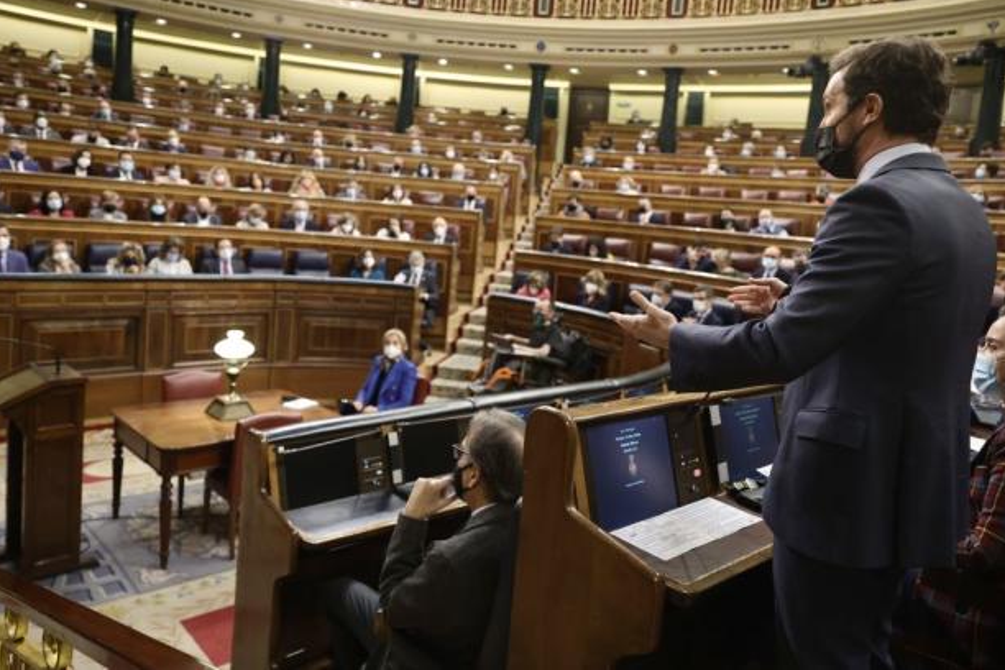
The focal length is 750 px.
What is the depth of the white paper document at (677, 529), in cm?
159.4
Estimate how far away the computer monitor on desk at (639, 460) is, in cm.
169.0
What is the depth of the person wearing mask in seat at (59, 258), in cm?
564.8
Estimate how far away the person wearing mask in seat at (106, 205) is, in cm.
684.2
